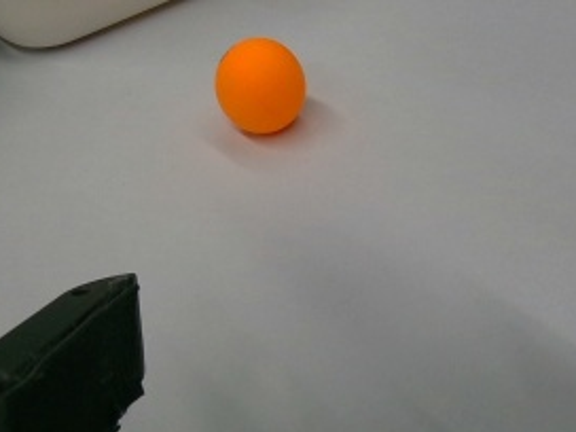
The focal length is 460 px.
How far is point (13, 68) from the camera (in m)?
0.27
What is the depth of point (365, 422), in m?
0.13
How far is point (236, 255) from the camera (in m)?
0.17
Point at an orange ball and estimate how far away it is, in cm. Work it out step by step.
Location: (259, 81)
Edge pixels: (261, 39), (261, 132)
Apparent span = 132 − 39 = 93 px
Physical span ≈ 3.8 cm
Depth = focal length × physical span ÷ apparent span = 460 × 3.8 ÷ 93 = 18.8 cm
